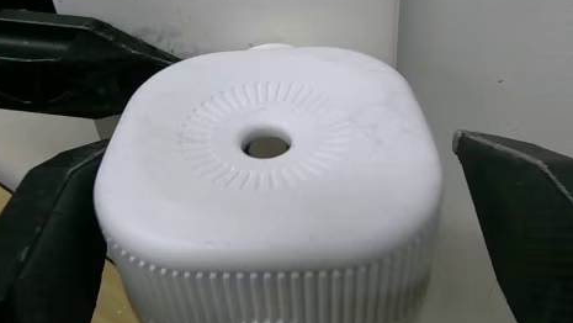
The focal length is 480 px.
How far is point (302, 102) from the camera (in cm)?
8.9
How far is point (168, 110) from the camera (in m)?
0.094
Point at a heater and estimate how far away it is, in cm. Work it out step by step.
Pixel: (268, 200)
Endpoints: (99, 220), (439, 220)
Apparent span = 439 − 99 = 340 px
True span ≈ 5.2 cm
Distance from the camera = focal length × true span / apparent span = 480 × 5.2 / 340 = 7.3 cm
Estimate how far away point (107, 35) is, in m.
0.116
